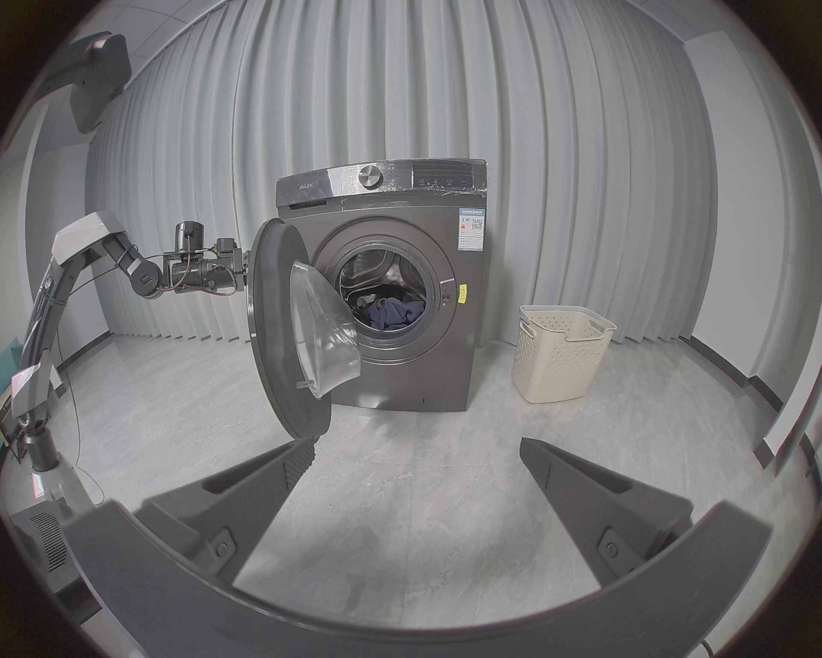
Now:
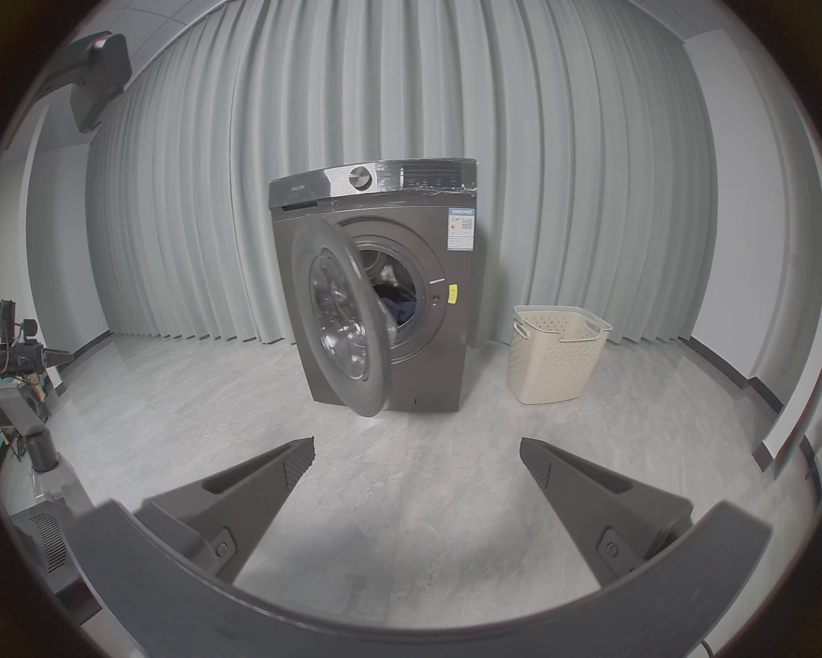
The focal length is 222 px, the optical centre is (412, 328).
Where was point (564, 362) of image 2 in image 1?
[570, 361]
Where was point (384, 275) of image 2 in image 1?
[390, 275]
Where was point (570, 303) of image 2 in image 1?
[574, 303]
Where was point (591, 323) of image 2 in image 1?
[595, 323]
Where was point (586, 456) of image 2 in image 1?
[592, 453]
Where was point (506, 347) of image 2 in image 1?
[511, 347]
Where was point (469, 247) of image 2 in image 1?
[479, 247]
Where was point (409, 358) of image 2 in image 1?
[417, 358]
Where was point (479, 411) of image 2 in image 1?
[486, 410]
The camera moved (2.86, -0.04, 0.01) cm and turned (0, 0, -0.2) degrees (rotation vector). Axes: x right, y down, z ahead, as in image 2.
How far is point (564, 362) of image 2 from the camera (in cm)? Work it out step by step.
In image 1: (570, 361)
Lens distortion: too large to triangulate
Estimated depth: about 74.0 cm
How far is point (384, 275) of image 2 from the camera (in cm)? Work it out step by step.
In image 1: (390, 275)
Lens distortion: small
Corrected for the turn = (390, 275) rotated by (0, 0, 0.2) degrees = (390, 275)
Disparity in x = 390 - 384 = 6 px, too small to triangulate
Estimated depth: about 87.9 cm
